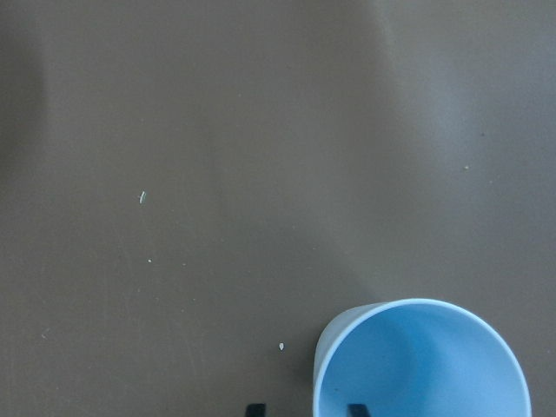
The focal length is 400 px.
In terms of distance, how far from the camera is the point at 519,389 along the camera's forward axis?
149 mm

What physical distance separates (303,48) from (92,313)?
0.645ft

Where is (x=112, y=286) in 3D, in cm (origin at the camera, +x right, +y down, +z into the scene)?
(-9.2, 4.2, 22.3)

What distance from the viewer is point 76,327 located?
0.219 m

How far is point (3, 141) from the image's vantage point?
0.233 meters

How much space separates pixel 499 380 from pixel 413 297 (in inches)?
2.90

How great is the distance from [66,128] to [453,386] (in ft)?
0.804

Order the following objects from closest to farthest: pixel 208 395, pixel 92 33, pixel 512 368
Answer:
pixel 512 368, pixel 208 395, pixel 92 33

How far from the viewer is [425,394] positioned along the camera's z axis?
0.200m

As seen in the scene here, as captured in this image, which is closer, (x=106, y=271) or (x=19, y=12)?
(x=106, y=271)

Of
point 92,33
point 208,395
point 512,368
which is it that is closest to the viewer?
point 512,368

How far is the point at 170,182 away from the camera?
23.3cm

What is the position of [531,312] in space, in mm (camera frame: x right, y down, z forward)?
(144, 58, 229)

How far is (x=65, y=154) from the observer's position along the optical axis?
0.233 m

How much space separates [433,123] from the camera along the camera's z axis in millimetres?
243

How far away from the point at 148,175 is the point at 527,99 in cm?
23.3

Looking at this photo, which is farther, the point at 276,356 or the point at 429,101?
the point at 429,101

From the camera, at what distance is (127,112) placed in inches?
9.38

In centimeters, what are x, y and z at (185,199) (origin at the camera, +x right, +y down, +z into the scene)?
(-5.3, -0.7, 23.2)

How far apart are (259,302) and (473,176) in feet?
0.477

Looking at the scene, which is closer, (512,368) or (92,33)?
(512,368)

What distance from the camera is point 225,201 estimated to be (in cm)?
23.2

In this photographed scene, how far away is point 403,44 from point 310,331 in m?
0.182
